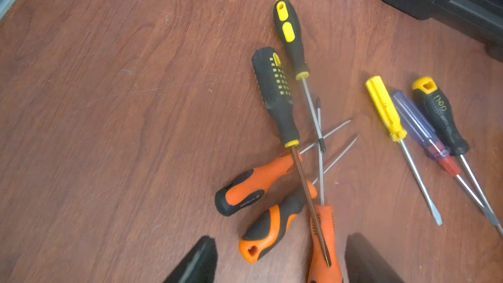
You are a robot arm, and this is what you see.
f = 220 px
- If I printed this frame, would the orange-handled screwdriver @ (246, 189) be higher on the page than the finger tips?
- Yes.
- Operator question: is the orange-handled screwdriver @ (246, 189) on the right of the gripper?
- No.
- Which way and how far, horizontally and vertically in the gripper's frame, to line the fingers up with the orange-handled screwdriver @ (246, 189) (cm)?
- Left by 3.1 cm and down by 4.2 cm.
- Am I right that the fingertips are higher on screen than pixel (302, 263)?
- Yes.
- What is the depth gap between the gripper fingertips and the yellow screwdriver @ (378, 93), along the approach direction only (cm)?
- About 15.2 cm.
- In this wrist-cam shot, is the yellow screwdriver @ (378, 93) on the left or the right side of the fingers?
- Right.
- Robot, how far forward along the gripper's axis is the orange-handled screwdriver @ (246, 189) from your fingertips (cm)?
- About 7.3 cm.
